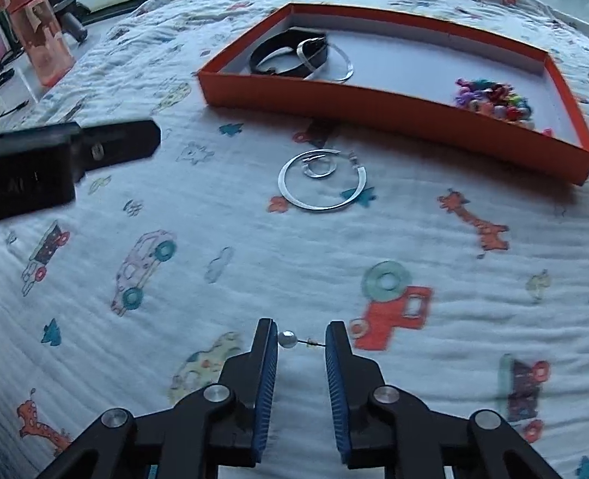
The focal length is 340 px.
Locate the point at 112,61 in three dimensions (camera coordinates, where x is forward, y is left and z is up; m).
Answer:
(0.347, 0.239, 0.232)

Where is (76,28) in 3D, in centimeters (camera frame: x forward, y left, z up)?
(51.4, 48.4, 46.6)

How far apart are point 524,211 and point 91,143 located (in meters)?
0.225

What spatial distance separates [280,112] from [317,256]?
4.97 inches

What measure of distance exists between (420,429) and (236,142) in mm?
205

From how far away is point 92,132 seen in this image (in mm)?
105

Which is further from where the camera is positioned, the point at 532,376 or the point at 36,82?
the point at 36,82

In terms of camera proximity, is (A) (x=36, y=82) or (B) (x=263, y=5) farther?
(A) (x=36, y=82)

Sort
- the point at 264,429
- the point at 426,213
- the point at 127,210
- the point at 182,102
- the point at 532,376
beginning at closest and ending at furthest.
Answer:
the point at 264,429 < the point at 532,376 < the point at 426,213 < the point at 127,210 < the point at 182,102

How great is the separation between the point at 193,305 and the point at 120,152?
0.079 m

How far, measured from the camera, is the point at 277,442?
11.6cm

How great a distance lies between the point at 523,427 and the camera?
0.103 metres

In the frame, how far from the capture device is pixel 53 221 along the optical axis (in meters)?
0.202

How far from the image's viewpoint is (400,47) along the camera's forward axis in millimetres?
287

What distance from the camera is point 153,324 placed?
151 millimetres

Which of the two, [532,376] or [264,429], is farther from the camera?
[532,376]

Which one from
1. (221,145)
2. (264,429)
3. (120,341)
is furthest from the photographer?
(221,145)

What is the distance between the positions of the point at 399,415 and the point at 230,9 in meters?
0.505

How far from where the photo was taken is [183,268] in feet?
0.552

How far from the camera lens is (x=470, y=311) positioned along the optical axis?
140 millimetres

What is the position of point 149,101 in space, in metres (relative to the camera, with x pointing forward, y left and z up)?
(0.276, 0.137, 0.130)

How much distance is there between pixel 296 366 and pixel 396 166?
131 millimetres

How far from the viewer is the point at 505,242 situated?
15.8cm
